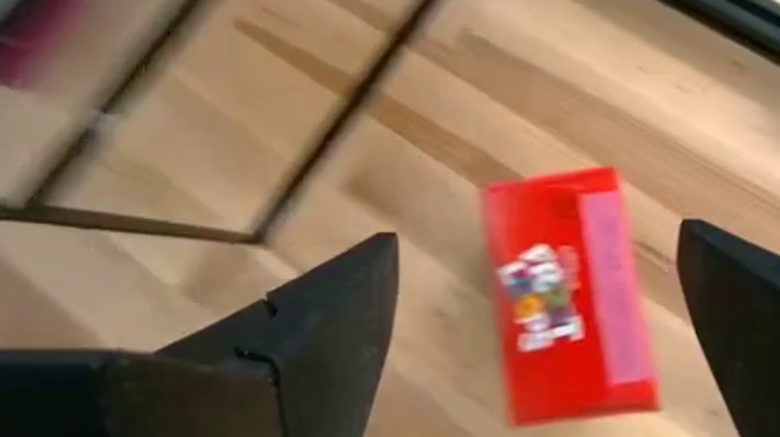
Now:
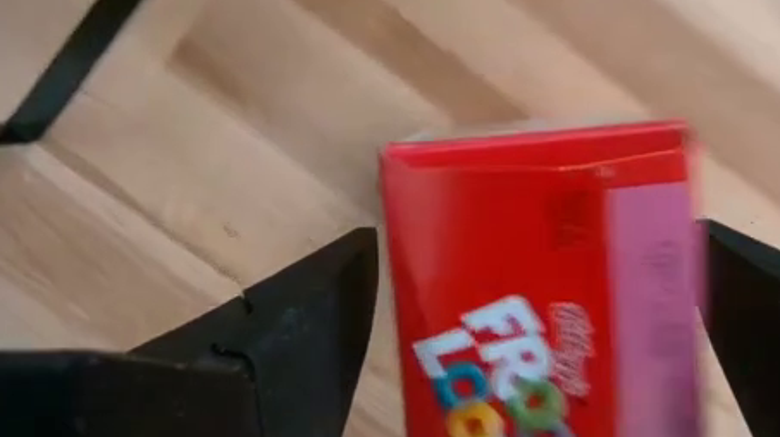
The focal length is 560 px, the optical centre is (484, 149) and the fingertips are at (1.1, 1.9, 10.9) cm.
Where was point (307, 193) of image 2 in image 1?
[428, 271]
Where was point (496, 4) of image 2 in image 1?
[546, 141]
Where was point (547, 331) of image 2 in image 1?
[558, 258]
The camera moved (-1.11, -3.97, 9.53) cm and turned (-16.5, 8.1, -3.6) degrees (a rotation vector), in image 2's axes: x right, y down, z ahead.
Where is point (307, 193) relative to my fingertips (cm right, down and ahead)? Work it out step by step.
Match in image 1: (428, 271)
Lens distortion: small
With the camera's turn undone = (428, 271) rotated by (16.5, -8.1, 3.6) degrees = (345, 102)
Disparity in y = 102 - 193 = -91 px
Pixels from centre = 102 - 149 = -47 px
Depth = (focal length * move down - pixels from centre * move ahead) / disparity = (560 * (-3.97) - (-47) * 9.53) / (-91) = (-2223.2 - (-447.91)) / (-91) = -1775.29 / (-91) = 19.5 cm
Right of the camera = (x - centre x) * depth / focal length = (307 - 484) * 19.5 / 560 = -6.2 cm
Down from the camera = (y - centre y) * depth / focal length = (193 - 149) * 19.5 / 560 = 1.5 cm
From the fingertips = (right, down, depth) - fingertips = (-6.2, 1.5, 19.5) - (1.1, 1.9, 10.9) = (-7.3, -0.4, 8.6) cm
Between the fingers? no
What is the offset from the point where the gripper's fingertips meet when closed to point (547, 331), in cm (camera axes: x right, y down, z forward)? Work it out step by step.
Match in image 1: (558, 258)
Lens distortion: small
With the camera's turn undone = (558, 258) rotated by (16.5, -8.1, 3.6) degrees = (476, 97)
Disparity in y = 97 - 331 = -234 px
Pixels from centre = 97 - 149 = -52 px
Depth = (focal length * move down - pixels from centre * move ahead) / disparity = (560 * (-3.97) - (-52) * 9.53) / (-234) = (-2223.2 - (-495.56)) / (-234) = -1727.64 / (-234) = 7.4 cm
Right of the camera = (x - centre x) * depth / focal length = (547 - 484) * 7.4 / 560 = 0.8 cm
Down from the camera = (y - centre y) * depth / focal length = (331 - 149) * 7.4 / 560 = 2.4 cm
From the fingertips = (right, down, depth) - fingertips = (0.8, 2.4, 7.4) - (1.1, 1.9, 10.9) = (-0.3, 0.5, -3.5) cm
Between the fingers? maybe
